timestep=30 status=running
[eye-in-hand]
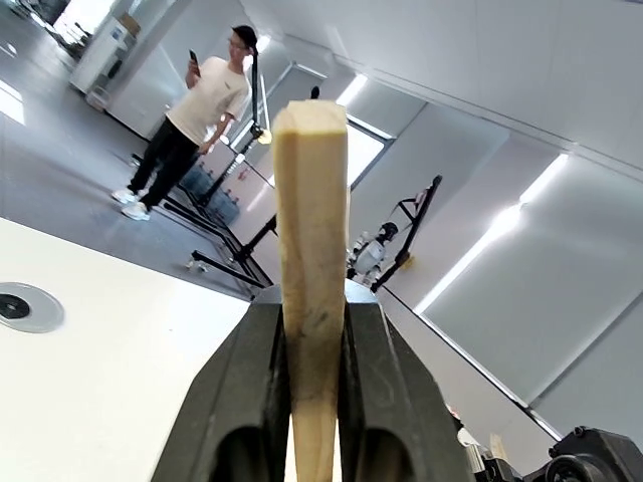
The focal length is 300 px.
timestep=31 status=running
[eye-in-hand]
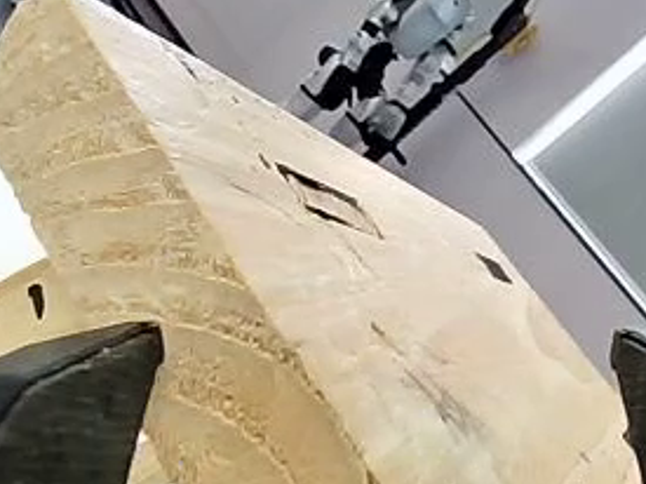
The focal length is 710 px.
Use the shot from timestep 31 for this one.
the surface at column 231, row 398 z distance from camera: 0.101 m
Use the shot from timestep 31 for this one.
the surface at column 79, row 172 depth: 0.134 m
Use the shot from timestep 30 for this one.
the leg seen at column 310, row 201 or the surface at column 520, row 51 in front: the leg seen at column 310, row 201
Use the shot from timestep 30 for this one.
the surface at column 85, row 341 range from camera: 0.276 m
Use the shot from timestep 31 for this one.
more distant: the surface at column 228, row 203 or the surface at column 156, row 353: the surface at column 228, row 203
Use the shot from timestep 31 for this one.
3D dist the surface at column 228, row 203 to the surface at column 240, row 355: 0.032 m
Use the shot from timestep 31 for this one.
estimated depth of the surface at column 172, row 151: 0.126 m
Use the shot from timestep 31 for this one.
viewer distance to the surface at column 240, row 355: 0.102 m
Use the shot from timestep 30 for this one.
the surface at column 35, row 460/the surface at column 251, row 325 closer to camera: the surface at column 251, row 325
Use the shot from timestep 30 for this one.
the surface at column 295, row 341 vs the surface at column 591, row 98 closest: the surface at column 295, row 341
